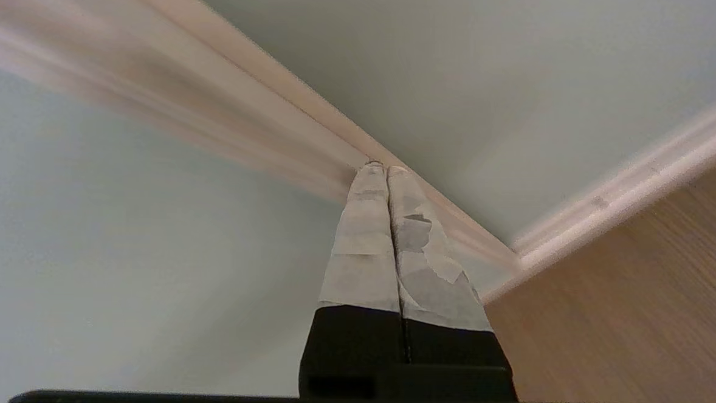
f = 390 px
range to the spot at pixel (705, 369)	59cm
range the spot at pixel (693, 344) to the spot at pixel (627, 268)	13cm
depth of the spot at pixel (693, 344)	60cm
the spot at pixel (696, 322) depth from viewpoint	61cm
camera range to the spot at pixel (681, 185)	66cm
